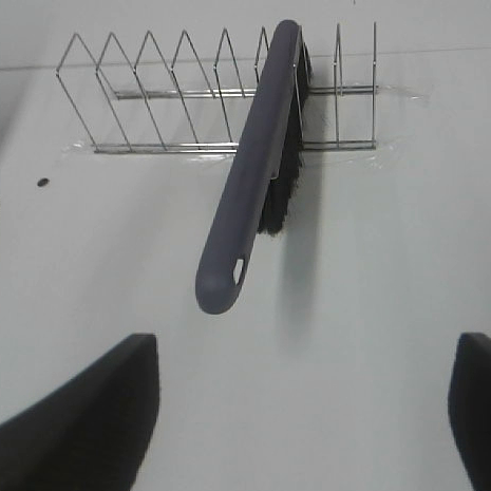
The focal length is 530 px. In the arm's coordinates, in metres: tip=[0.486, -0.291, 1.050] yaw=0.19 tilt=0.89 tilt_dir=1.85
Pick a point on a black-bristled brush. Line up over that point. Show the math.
Black-bristled brush: pixel (257, 180)
Where the gripper would land: (341, 488)
Gap right in the image ≈ -0.048 m
Gap up in the image ≈ 0.185 m
Image right, in the arm's axes = (cos(yaw), sin(yaw)) = (cos(0.19), sin(0.19)) = (0.982, 0.189)
Image up, in the arm's axes = (-sin(yaw), cos(yaw)) = (-0.189, 0.982)
Move = gap right · image right + gap up · image up = -0.048 · (0.982, 0.189) + 0.185 · (-0.189, 0.982) = (-0.082, 0.173) m
New position = tip + move = (0.486, -0.291) + (-0.082, 0.173) = (0.404, -0.118) m
Distance to move = √((-0.082)² + 0.173²) = 0.191 m
Lined up before the move (within 0.02 m)? 0.191 ≥ 0.02, so no
